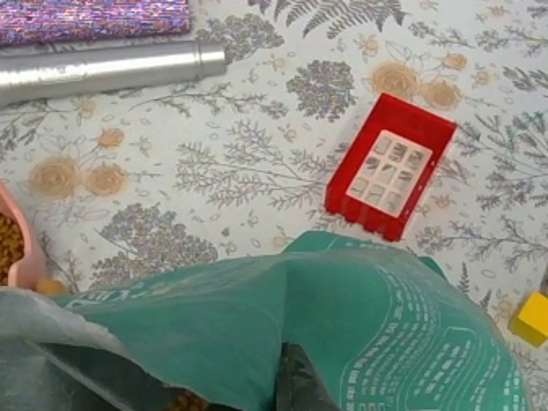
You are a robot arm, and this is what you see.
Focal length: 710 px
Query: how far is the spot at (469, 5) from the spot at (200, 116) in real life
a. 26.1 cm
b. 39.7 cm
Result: a
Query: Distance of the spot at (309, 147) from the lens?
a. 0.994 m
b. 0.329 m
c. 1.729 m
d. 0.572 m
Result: d
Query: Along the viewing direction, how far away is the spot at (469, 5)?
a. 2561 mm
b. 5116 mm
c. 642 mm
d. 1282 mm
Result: c
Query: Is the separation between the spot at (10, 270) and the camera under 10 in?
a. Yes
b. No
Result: b
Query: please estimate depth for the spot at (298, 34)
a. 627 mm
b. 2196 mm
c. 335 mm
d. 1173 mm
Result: a
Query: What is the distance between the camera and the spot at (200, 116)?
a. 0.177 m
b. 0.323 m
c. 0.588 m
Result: c
